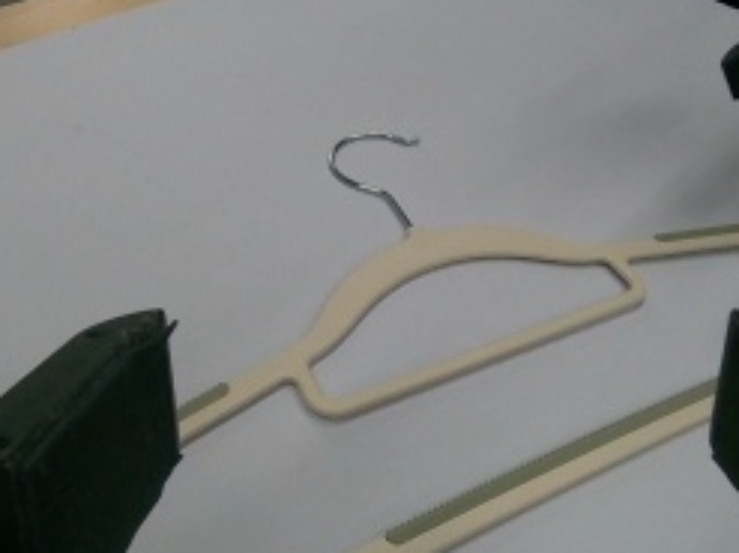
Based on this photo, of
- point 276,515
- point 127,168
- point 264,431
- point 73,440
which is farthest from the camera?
point 127,168

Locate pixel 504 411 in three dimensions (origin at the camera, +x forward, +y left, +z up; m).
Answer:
(0.232, -0.049, -0.049)

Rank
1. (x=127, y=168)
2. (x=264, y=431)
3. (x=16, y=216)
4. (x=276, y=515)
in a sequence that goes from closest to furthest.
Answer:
(x=276, y=515)
(x=264, y=431)
(x=16, y=216)
(x=127, y=168)

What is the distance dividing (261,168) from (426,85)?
122 mm

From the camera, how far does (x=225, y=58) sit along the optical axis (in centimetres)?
39.1

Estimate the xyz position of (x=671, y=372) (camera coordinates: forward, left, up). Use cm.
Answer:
(24.9, -11.8, -3.7)

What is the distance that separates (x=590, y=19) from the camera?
1.508 feet

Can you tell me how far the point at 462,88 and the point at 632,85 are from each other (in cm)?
10.9

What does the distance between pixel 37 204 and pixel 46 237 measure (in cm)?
2.4

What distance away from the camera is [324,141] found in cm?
33.8

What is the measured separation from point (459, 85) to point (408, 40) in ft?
0.19

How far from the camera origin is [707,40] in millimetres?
449

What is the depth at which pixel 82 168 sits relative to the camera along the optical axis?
31.1 cm

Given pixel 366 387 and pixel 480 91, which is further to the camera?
pixel 480 91

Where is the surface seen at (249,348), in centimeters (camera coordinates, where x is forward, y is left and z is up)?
(24.5, 4.5, -2.7)

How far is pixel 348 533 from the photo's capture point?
19.8cm

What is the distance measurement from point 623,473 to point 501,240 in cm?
11.6

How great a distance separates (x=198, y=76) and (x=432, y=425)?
253 millimetres

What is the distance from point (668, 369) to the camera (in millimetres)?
250

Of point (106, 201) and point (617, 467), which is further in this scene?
point (106, 201)

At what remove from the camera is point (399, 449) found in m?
0.22

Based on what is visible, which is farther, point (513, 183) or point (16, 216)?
point (513, 183)

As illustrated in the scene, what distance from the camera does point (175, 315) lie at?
0.830 feet
